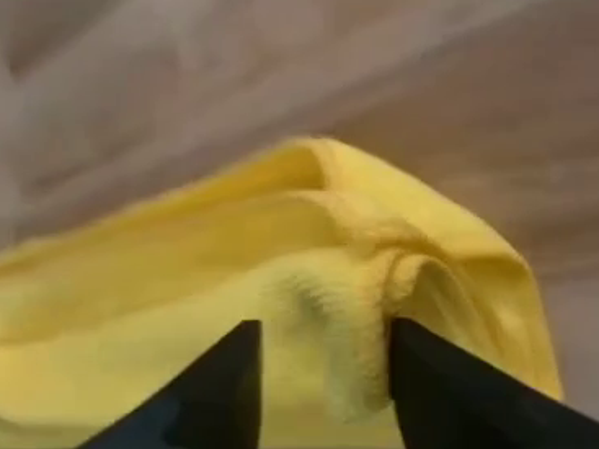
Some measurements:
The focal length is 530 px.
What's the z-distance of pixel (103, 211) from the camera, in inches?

around 8.5 in

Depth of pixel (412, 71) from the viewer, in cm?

around 14.1 cm

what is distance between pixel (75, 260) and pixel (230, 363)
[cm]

around 15.6 cm

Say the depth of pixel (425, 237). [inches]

around 4.9 in

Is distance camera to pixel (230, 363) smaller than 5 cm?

no

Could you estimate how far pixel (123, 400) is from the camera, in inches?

around 7.5 in

